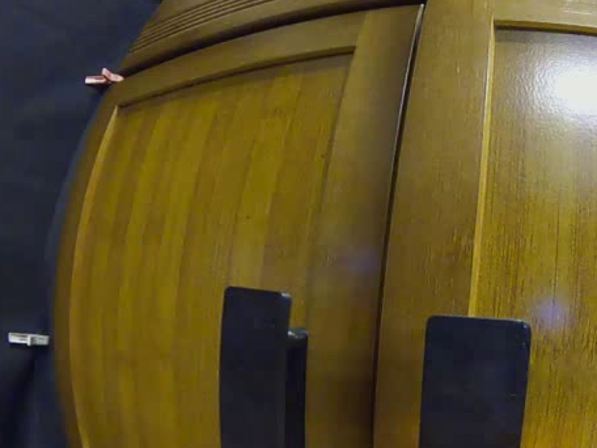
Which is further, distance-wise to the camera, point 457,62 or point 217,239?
point 217,239

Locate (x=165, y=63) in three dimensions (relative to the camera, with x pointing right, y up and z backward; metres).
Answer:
(-0.117, 0.143, -0.304)

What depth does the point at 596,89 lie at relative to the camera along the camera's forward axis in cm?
13.4

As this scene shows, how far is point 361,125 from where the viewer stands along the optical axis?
0.642ft

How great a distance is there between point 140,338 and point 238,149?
0.445 feet

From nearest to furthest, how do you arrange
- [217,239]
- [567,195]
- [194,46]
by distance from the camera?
[567,195] → [217,239] → [194,46]

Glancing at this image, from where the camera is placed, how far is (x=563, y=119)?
139mm

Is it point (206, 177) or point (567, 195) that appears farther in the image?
point (206, 177)

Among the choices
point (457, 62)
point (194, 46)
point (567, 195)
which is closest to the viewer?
point (567, 195)

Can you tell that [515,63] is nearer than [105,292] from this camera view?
Yes

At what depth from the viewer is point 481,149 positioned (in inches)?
5.96

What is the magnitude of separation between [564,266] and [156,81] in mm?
308

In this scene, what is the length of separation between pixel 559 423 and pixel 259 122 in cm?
21.9

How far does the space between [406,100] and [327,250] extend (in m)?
0.087

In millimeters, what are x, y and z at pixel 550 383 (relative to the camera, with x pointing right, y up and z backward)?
(86, -64, -117)

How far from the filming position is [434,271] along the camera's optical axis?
15.0 cm

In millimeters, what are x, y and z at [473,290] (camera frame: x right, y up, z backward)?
(63, -27, -141)

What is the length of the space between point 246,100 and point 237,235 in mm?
92

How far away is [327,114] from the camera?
0.208m

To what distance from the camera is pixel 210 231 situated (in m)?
0.226

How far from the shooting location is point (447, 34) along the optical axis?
6.92 inches

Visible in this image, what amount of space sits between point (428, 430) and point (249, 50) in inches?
10.18

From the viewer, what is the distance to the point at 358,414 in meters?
0.160
